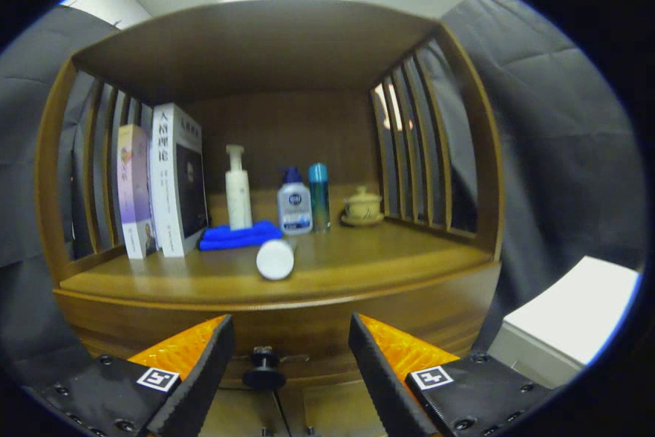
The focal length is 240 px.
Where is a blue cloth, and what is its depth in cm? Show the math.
Location: (221, 238)
Endpoints: (201, 240), (279, 230)
Size in pixels = sqrt((279 - 201)^2 + (240 - 230)^2) = 79 px
Real size: about 12.8 cm
Depth = focal length * real size / size in pixels = 240 * 12.8 / 79 = 38.9 cm
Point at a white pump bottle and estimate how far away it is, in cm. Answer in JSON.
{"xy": [238, 184], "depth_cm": 42.2}
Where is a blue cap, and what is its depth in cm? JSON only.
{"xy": [317, 169], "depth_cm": 43.1}
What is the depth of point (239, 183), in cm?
42.2
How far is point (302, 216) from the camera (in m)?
0.436
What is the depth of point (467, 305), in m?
0.208
